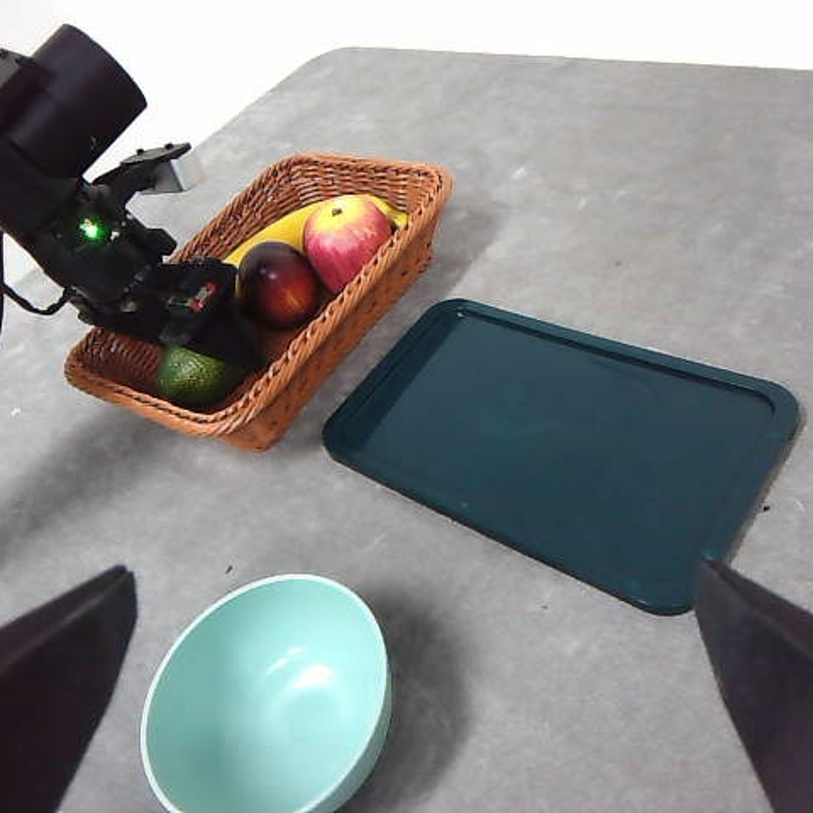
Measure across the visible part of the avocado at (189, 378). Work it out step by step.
Actual size ≈ 5.2 cm
Endpoints: (158, 369), (229, 391)
Apparent size = √((229 - 158)² + (391 - 369)²) = 74 px
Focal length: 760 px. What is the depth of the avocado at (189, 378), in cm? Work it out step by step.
Depth = focal length · actual size / apparent size = 760 · 5.2 / 74 = 53.4 cm
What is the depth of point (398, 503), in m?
0.476
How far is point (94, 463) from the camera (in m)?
0.576
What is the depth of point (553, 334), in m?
0.531
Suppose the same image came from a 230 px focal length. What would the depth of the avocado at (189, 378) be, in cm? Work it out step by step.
Depth = focal length · actual size / apparent size = 230 · 5.2 / 74 = 16.2 cm
